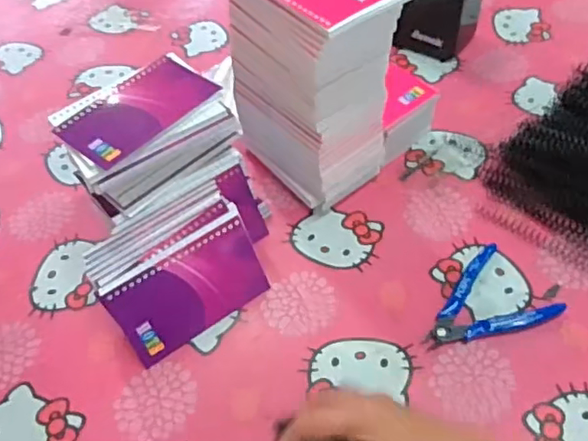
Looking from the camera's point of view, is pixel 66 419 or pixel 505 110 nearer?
pixel 66 419

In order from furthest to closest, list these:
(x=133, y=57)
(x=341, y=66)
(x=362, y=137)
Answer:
(x=133, y=57) → (x=362, y=137) → (x=341, y=66)

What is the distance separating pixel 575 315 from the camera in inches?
19.80

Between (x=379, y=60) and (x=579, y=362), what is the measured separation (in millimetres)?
298

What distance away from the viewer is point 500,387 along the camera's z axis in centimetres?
46.6

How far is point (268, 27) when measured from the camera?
47.6cm

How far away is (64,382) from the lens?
493 millimetres

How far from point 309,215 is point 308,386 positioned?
0.182m

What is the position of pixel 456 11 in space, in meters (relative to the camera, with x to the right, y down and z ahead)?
(0.193, -0.248, 0.691)

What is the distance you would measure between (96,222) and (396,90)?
13.29 inches

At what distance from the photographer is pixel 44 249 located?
0.585 metres

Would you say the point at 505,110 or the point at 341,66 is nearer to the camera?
the point at 341,66

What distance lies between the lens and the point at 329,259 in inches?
21.92

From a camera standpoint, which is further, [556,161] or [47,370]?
[556,161]

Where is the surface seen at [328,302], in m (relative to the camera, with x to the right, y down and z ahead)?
(0.031, 0.074, 0.527)

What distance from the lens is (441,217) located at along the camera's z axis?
0.578 metres

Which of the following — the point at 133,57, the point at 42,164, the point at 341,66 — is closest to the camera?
the point at 341,66

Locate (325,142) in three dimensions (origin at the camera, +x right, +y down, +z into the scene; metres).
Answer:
(0.027, -0.069, 0.512)

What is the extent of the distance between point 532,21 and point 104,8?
61.5 cm

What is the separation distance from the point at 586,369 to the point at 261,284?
281mm

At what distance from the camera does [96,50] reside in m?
0.818

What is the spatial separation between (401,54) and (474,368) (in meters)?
0.431

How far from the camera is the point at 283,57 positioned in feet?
1.578
